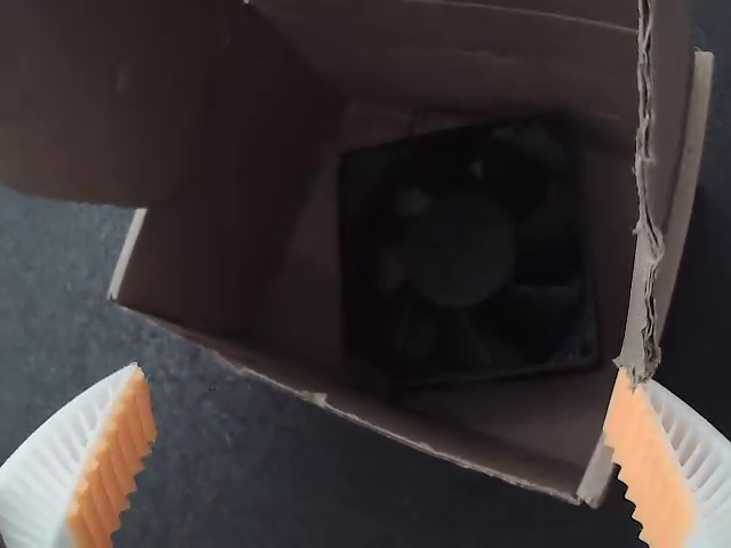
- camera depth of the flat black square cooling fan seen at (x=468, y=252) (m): 0.25
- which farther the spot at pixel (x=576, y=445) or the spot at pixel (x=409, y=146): spot at pixel (x=409, y=146)
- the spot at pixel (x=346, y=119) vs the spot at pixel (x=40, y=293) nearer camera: spot at pixel (x=346, y=119)
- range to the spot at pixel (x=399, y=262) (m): 0.26
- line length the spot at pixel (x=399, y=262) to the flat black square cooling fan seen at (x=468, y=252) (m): 0.03
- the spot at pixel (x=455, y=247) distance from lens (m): 0.25
